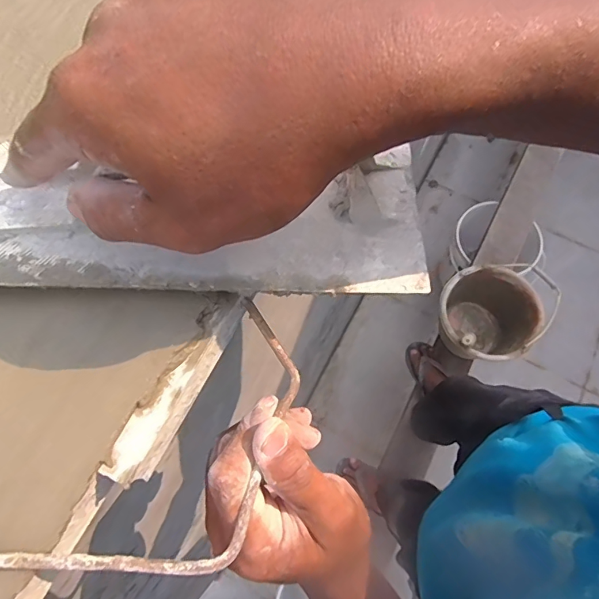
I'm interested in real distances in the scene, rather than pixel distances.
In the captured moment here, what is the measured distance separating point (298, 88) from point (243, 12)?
2.7 cm

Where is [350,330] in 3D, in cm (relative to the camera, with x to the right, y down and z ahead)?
(19.2, 11.8, 170.1)

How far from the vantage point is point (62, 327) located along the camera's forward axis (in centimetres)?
19.7

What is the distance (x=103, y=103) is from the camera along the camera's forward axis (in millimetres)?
120

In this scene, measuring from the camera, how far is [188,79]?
4.55 inches

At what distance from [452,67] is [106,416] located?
0.182 metres

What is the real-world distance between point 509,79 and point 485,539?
31.4cm

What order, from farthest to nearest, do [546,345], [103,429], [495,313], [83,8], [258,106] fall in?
[546,345] > [495,313] > [83,8] > [103,429] > [258,106]

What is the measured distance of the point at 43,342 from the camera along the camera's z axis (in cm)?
19.8

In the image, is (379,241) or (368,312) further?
(368,312)

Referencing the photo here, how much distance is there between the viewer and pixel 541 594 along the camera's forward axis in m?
0.243

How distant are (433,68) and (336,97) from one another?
0.96 inches

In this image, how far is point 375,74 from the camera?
0.361 ft

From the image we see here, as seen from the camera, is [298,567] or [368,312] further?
[368,312]

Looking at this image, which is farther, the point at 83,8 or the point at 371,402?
the point at 371,402

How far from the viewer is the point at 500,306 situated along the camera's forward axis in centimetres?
126.9

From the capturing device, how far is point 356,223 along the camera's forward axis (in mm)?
206

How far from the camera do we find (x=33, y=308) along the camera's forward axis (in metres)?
0.197

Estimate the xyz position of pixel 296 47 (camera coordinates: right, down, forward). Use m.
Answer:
(-0.001, -0.062, 0.111)

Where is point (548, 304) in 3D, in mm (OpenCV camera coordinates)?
(641, 14, 1166)

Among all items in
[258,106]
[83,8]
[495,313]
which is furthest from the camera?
[495,313]

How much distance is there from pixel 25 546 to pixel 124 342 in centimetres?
8.5

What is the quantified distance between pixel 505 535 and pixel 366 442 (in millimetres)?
1375
